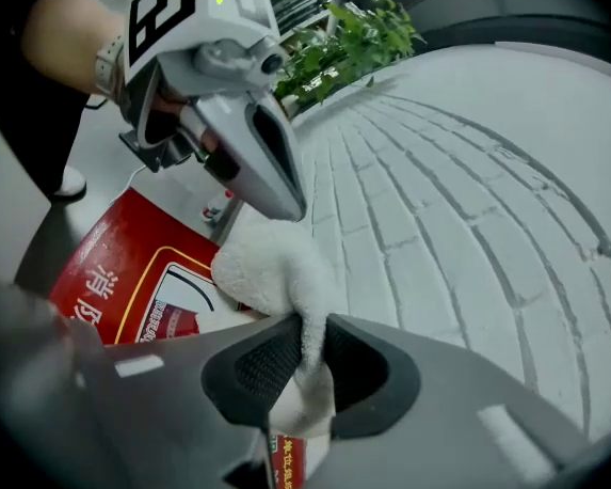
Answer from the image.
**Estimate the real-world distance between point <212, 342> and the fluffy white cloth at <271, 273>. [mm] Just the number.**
61

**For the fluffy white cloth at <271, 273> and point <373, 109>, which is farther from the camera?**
point <373, 109>

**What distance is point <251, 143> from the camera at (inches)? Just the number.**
3.3

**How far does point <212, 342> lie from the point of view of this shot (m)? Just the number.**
0.059

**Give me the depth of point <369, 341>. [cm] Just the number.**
6.3

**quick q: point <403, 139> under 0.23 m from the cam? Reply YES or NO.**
NO

